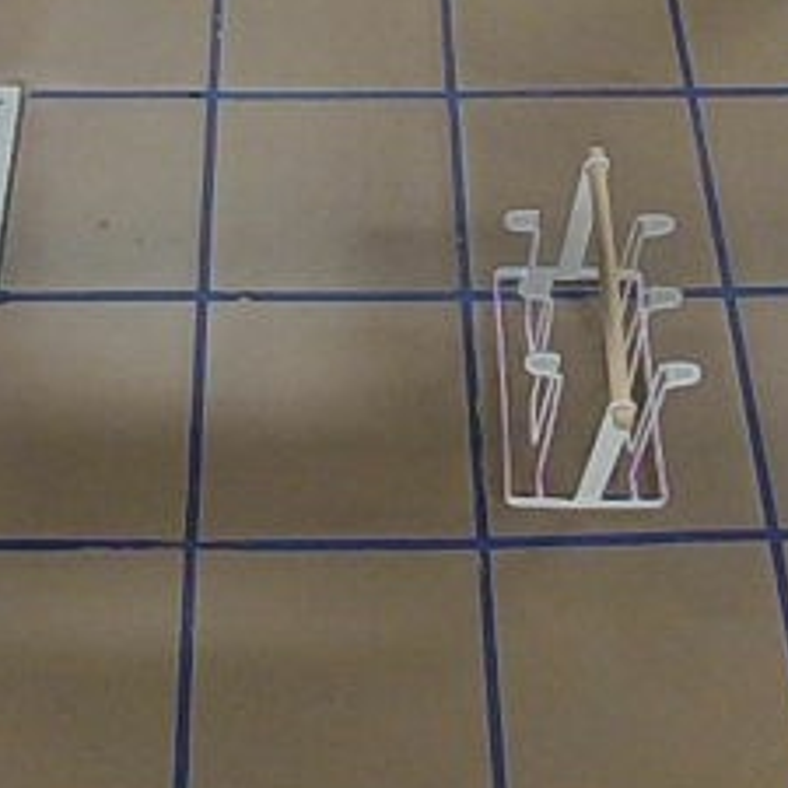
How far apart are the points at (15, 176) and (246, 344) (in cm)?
29.4
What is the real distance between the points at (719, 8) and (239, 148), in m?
0.527
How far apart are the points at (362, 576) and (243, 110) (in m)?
0.501
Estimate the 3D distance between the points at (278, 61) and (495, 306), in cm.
36.0
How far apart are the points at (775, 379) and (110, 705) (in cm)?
62.8
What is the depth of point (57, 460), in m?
1.100
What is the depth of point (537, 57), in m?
1.315
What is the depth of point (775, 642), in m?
1.016
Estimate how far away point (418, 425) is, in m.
1.113
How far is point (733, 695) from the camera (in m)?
0.999
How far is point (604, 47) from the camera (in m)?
1.323
